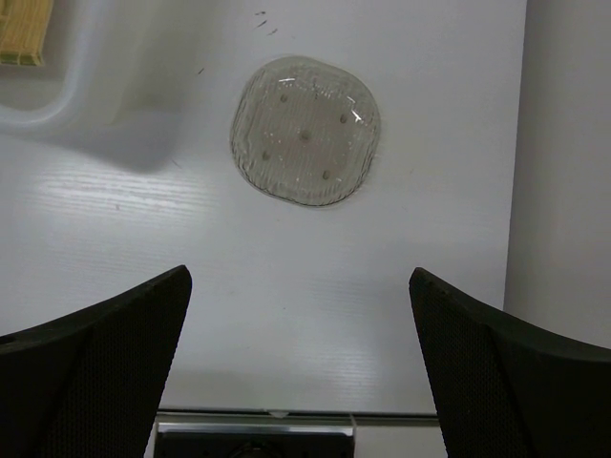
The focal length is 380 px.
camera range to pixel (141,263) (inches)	14.7
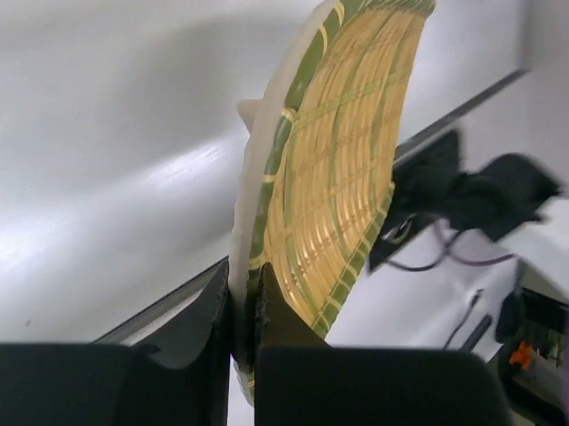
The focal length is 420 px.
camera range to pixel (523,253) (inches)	16.7
